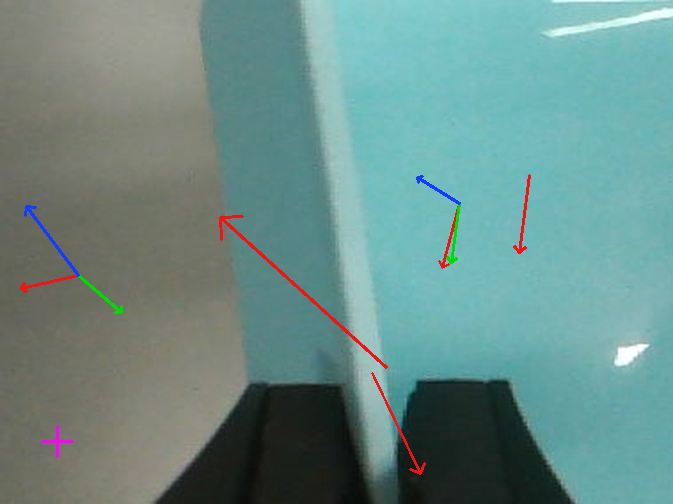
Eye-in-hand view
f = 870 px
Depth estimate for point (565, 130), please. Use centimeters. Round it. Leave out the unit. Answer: 22
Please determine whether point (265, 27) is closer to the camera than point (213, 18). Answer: Yes.
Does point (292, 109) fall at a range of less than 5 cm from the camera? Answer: No.
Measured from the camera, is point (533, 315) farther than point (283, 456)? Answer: Yes.
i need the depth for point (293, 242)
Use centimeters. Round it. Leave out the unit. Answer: 13
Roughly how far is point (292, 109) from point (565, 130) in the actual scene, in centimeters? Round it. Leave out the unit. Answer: 12
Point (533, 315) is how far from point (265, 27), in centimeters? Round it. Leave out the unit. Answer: 11
